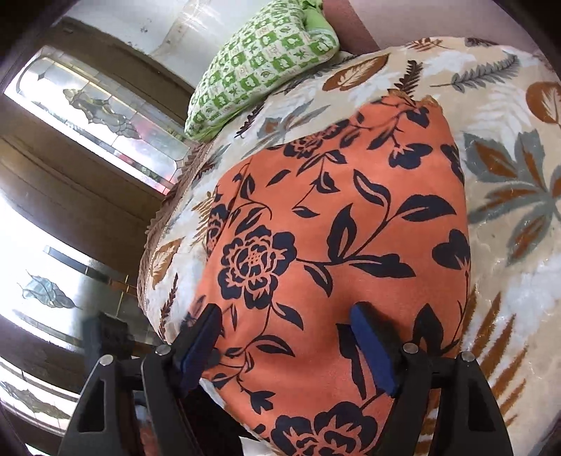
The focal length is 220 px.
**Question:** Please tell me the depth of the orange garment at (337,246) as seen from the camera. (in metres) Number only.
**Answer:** 0.128

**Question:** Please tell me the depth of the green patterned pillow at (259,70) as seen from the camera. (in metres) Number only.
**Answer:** 0.374

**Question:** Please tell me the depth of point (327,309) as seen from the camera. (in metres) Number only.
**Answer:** 0.116

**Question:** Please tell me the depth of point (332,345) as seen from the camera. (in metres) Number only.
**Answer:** 0.110

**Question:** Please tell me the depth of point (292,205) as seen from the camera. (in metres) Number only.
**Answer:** 0.165

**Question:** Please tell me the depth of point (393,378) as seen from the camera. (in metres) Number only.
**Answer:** 0.060

